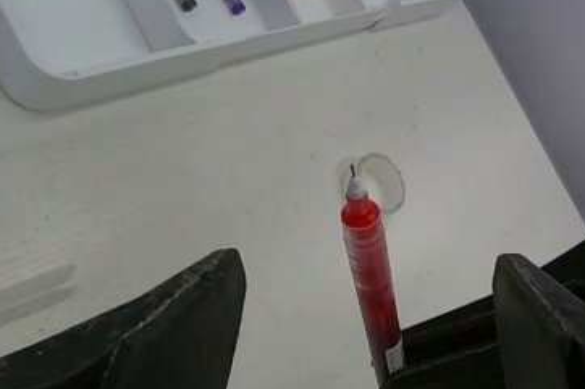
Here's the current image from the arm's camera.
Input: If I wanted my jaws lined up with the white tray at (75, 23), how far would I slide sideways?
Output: left: 18.2 centimetres
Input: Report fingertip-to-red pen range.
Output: about 1.4 centimetres
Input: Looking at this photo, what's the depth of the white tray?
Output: about 37.3 centimetres
